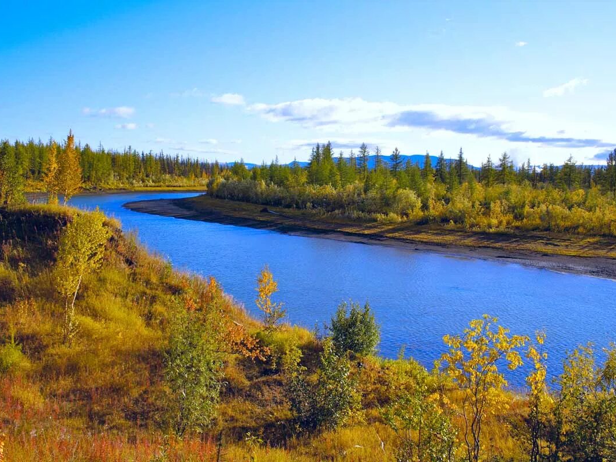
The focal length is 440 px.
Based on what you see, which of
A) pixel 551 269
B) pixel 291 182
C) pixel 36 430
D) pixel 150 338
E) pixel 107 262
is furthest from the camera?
pixel 291 182

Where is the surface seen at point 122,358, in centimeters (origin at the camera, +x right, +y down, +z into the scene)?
(-526, 361, 1223)

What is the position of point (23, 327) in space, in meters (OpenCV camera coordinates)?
(-8.43, 2.85, 12.67)

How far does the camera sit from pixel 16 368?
1045 cm

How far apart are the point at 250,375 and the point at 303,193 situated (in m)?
58.2

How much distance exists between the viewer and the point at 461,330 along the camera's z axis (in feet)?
67.3

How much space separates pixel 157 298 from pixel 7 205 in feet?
29.9

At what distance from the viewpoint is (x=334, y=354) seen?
11718 millimetres

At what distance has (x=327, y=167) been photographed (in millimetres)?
74907

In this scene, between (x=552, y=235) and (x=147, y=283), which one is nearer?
(x=147, y=283)

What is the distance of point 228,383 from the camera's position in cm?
1219

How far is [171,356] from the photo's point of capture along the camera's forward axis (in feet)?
30.2

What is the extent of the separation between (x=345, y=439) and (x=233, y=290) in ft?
52.8

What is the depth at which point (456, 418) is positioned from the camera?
11.5 m

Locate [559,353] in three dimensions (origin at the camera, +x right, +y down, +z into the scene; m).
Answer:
(10.37, 5.06, 18.38)

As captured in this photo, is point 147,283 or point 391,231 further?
point 391,231

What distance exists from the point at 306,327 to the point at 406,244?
98.4 ft

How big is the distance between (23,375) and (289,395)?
21.5 feet

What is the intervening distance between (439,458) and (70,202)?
74.5 m

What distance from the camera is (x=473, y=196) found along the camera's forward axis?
56.0 metres

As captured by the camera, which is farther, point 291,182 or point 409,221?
point 291,182

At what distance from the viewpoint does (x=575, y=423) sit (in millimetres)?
7799

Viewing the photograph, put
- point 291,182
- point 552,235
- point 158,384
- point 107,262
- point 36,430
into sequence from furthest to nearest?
1. point 291,182
2. point 552,235
3. point 107,262
4. point 158,384
5. point 36,430
